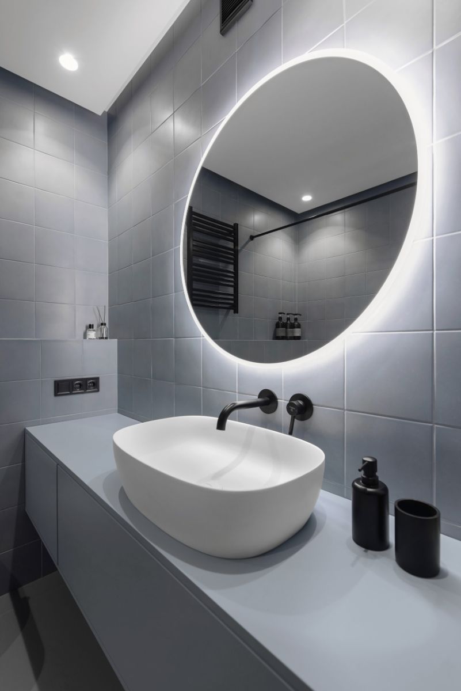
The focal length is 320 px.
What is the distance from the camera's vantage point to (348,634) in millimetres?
476

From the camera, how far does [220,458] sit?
1.07 metres

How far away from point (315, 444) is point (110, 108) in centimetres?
236

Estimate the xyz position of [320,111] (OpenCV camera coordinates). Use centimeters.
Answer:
(26, -69, 95)

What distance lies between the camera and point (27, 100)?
1.79 m

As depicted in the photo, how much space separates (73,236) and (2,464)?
1.32 meters

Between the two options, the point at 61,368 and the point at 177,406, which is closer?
the point at 177,406

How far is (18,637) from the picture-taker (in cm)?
139

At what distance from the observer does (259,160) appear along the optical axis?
1.13 meters

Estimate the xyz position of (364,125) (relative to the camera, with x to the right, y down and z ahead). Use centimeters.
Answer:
(36, -59, 87)

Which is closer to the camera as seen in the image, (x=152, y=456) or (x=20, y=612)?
(x=152, y=456)

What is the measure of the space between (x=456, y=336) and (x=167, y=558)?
766 millimetres

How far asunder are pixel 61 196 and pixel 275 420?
1826mm

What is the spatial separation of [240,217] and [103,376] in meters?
1.28

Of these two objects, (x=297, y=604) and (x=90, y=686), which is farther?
(x=90, y=686)

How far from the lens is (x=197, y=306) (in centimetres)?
140

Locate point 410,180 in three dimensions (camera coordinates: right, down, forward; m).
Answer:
(0.43, -0.39, 0.77)

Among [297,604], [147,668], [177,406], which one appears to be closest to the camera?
[297,604]

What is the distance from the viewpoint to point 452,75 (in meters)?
0.70

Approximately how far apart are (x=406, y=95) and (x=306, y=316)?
586 millimetres

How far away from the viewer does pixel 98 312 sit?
2.08 metres

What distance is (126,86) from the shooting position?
6.22ft

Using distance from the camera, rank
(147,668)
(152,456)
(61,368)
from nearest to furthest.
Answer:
(147,668), (152,456), (61,368)
